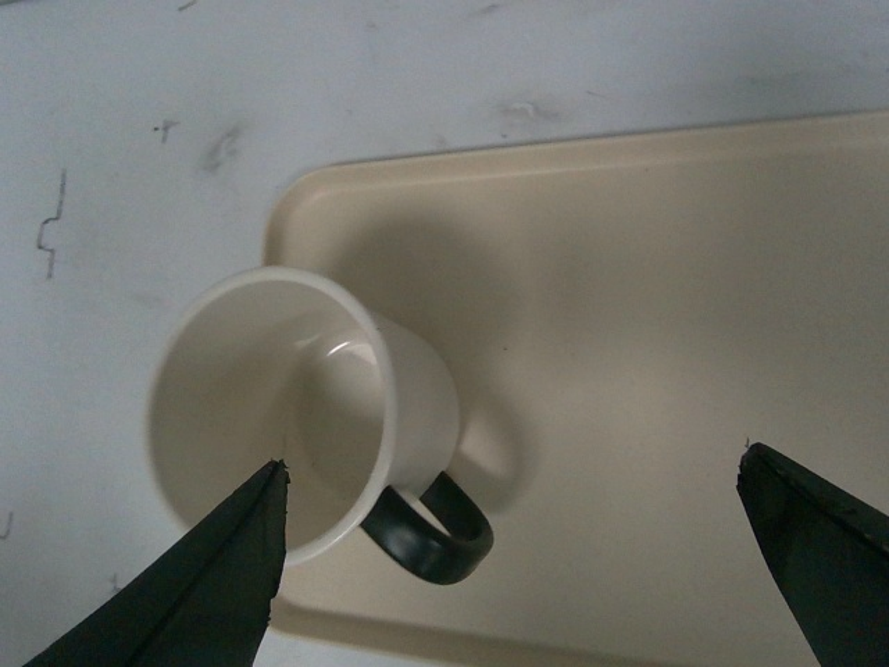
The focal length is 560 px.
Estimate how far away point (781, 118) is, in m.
0.22
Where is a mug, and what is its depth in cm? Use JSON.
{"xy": [279, 368], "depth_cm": 25.2}
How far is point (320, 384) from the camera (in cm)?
26.3
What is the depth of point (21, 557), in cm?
30.0
